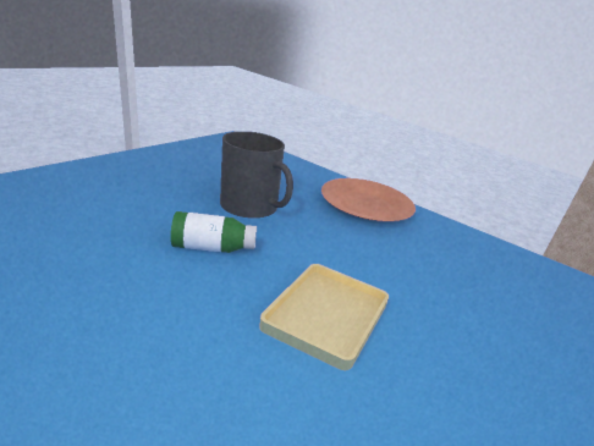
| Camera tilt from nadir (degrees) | 62° |
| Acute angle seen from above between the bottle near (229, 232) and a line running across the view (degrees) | 0° |
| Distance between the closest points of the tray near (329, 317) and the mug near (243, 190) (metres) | 0.13 m |
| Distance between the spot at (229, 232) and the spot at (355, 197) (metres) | 0.30 m |
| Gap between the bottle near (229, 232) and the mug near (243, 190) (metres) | 0.07 m |
